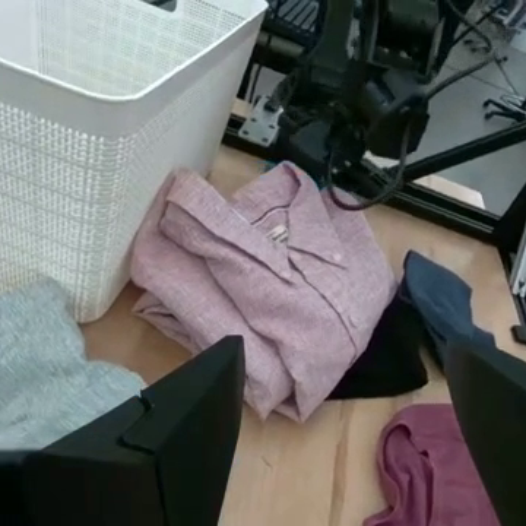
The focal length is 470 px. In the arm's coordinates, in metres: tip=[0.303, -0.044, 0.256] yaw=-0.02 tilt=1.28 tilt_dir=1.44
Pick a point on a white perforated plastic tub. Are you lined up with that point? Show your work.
White perforated plastic tub: at (21, 108)
Going straight down, the gripper lands: below the picture
Gap right in the picture ~ -0.154 m
Gap up in the picture ~ 0.189 m
Picture right, in the arm's axes = (cos(yaw), sin(yaw)) = (cos(-0.02), sin(-0.02)) = (1.000, -0.020)
Picture up, in the arm's axes = (-sin(yaw), cos(yaw)) = (0.020, 1.000)
Move = gap right * picture right + gap up * picture up = -0.154 * (1.000, -0.020) + 0.189 * (0.020, 1.000) = (-0.150, 0.192) m
Target = tip + move = (0.303, -0.044) + (-0.150, 0.192) = (0.153, 0.148) m
Length of the move = sqrt((-0.150)**2 + 0.192**2) = 0.244 m
Lined up (within 0.02 m)? 0.244 >= 0.02, so no
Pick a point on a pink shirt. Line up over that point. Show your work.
Pink shirt: at (260, 268)
Going straight down, the gripper lands: below the picture
Gap right in the picture ~ 0.014 m
Gap up in the picture ~ 0.237 m
Picture right, in the arm's axes = (cos(yaw), sin(yaw)) = (cos(-0.02), sin(-0.02)) = (1.000, -0.020)
Picture up, in the arm's axes = (-sin(yaw), cos(yaw)) = (0.020, 1.000)
Move = gap right * picture right + gap up * picture up = 0.014 * (1.000, -0.020) + 0.237 * (0.020, 1.000) = (0.019, 0.237) m
Target = tip + move = (0.303, -0.044) + (0.019, 0.237) = (0.322, 0.193) m
Length of the move = sqrt(0.019**2 + 0.237**2) = 0.238 m
Lined up already (within 0.02 m)? 0.238 >= 0.02, so no
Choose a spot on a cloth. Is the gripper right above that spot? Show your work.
Cloth: at (10, 389)
Going straight down, the gripper lands: below the picture
Gap right in the picture ~ -0.127 m
Gap up in the picture ~ 0.113 m
Picture right, in the arm's axes = (cos(yaw), sin(yaw)) = (cos(-0.02), sin(-0.02)) = (1.000, -0.020)
Picture up, in the arm's axes = (-sin(yaw), cos(yaw)) = (0.020, 1.000)
Move = gap right * picture right + gap up * picture up = -0.127 * (1.000, -0.020) + 0.113 * (0.020, 1.000) = (-0.125, 0.116) m
Target = tip + move = (0.303, -0.044) + (-0.125, 0.116) = (0.178, 0.072) m
Length of the move = sqrt((-0.125)**2 + 0.116**2) = 0.171 m
Lined up (within 0.02 m)? 0.171 >= 0.02, so no
